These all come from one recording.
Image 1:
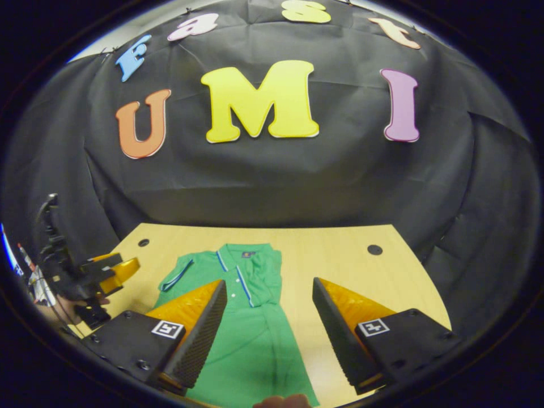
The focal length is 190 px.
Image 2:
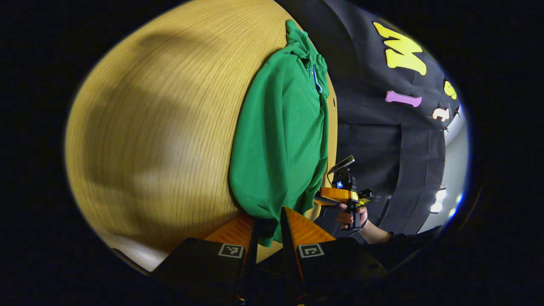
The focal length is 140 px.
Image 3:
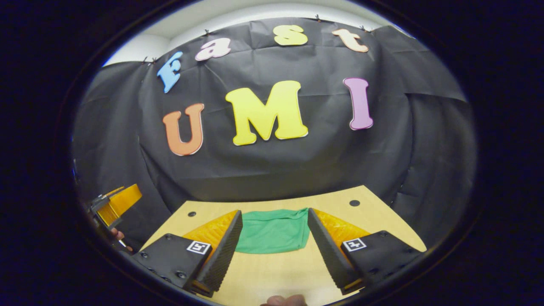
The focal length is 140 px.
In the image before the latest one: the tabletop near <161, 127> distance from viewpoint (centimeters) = 5.7
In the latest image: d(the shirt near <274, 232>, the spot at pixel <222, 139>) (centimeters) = 53.9
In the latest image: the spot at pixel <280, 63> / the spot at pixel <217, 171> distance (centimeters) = 76.2
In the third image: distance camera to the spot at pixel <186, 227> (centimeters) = 40.6
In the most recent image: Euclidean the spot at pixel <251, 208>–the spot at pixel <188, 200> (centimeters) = 45.9
